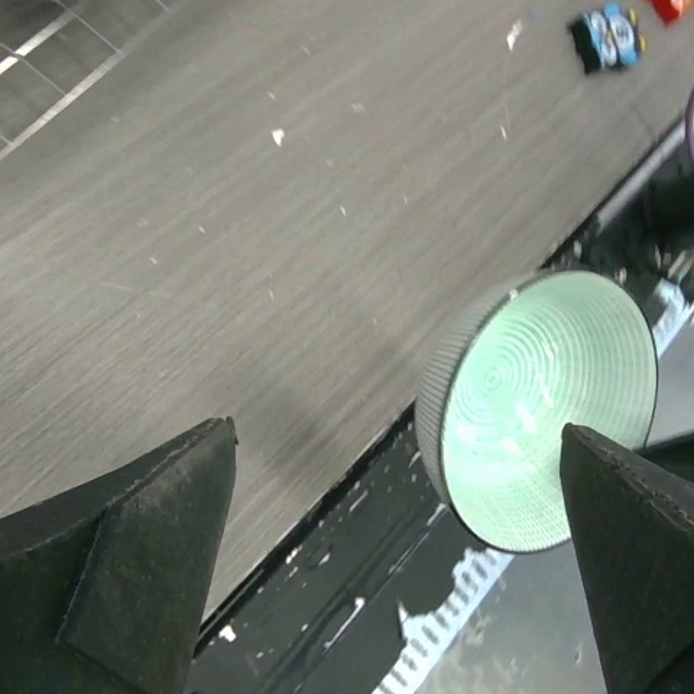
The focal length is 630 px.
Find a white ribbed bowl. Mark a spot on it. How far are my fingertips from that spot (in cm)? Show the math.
Where the fingertips would meet: pixel (395, 425), depth ≈ 14.9 cm
White ribbed bowl: pixel (544, 357), depth ≈ 26.4 cm
Forward = object depth − fingertip depth = 26.4 − 14.9 = 11.5 cm
Right of the fingertips ≈ 6.1 cm
Down from the fingertips ≈ -1.5 cm
Distance = √(forward² + right² + down²) = √(11.5² + 6.1² + (-1.5)²) = 13.1 cm
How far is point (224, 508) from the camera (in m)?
0.140
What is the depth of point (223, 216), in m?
0.384
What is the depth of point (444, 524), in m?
0.428
